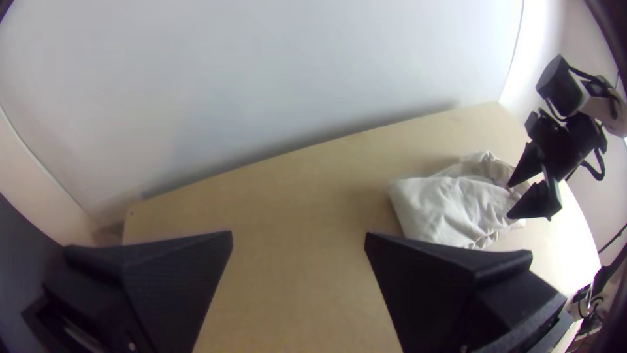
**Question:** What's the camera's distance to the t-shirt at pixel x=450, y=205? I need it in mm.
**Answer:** ~311 millimetres

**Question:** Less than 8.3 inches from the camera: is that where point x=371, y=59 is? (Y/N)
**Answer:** N

